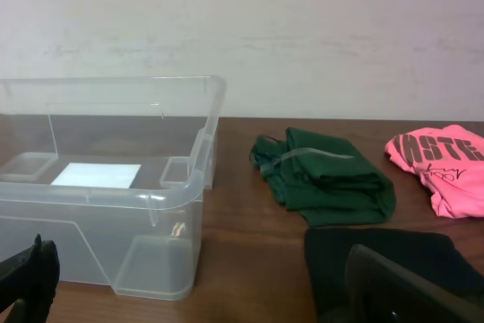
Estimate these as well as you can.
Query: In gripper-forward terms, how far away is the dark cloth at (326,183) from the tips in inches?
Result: 8.8 in
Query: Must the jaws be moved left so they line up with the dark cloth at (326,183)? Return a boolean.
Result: false
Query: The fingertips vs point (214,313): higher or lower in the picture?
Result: higher
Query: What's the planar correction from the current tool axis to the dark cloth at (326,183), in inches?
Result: 5.6 in to the right and 3.7 in down
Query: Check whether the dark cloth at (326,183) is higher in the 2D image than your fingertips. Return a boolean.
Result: true
